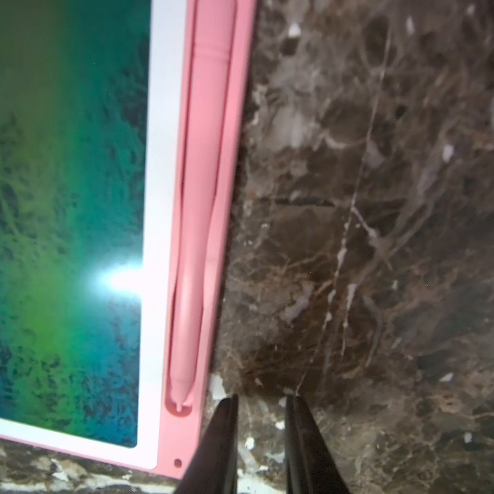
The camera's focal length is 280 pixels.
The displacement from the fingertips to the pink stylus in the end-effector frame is 0.5 inches left, 4.1 inches up and 0.8 inches forward.
